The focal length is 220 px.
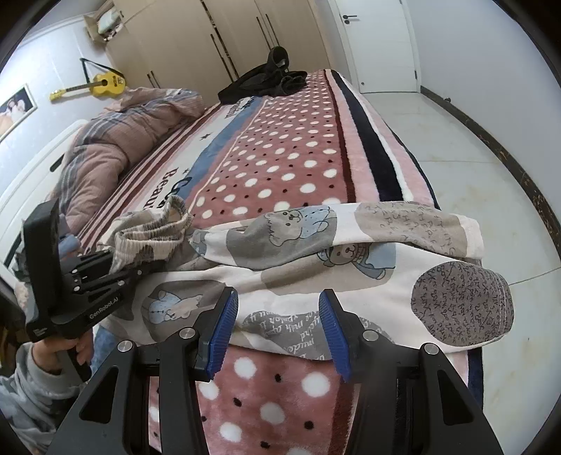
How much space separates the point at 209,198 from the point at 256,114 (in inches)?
17.27

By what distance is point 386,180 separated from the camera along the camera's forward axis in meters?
0.232

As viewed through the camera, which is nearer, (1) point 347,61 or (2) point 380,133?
(2) point 380,133

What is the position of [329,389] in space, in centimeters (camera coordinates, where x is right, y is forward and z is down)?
(3.4, 10.9, 9.6)

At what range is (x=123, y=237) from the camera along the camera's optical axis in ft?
0.604

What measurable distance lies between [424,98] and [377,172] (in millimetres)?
2435

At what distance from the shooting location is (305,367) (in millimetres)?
128

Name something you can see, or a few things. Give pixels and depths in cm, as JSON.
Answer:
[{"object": "brown quilt", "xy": [116, 151], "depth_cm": 76.0}, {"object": "polka-dot fleece blanket", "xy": [281, 147], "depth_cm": 36.8}, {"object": "cream bear-print pants", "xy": [351, 280], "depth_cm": 15.3}]

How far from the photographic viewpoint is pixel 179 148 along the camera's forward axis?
0.672m

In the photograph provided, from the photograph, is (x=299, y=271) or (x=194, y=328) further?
(x=299, y=271)

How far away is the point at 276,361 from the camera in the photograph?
14.0cm

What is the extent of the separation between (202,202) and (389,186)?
27.5 centimetres

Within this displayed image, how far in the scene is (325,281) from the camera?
16.1cm

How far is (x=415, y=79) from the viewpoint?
5.222ft

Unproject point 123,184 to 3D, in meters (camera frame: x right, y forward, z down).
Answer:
(-0.669, 0.755, -0.236)

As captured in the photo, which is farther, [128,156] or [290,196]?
[128,156]

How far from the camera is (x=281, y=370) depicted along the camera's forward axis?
0.440 feet

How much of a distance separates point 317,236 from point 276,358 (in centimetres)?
10.2
